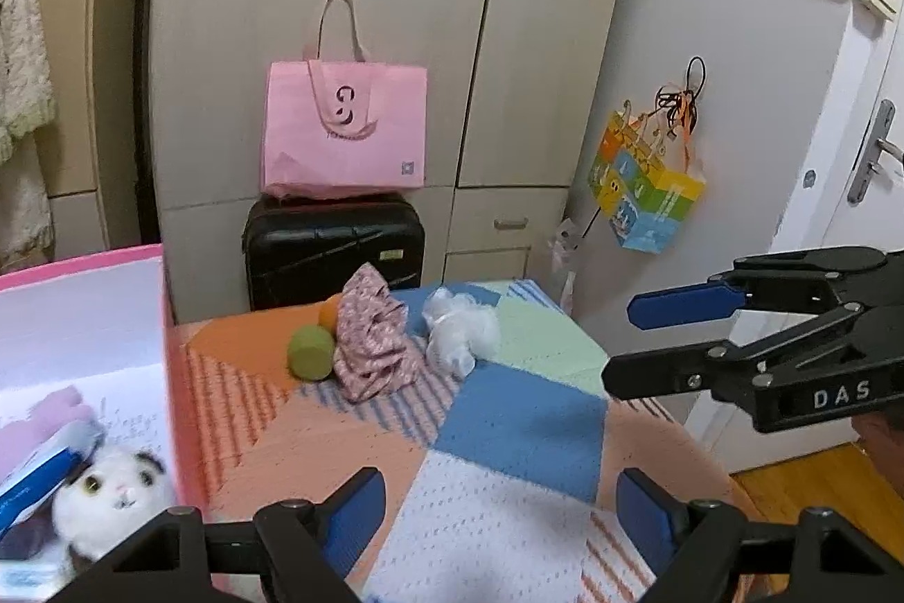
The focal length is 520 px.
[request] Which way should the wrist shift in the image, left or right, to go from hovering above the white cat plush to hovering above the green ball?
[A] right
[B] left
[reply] [A] right
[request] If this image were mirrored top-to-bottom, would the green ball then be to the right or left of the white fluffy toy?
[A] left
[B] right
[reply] [A] left
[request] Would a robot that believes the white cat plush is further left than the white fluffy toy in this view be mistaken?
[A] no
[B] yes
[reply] [A] no
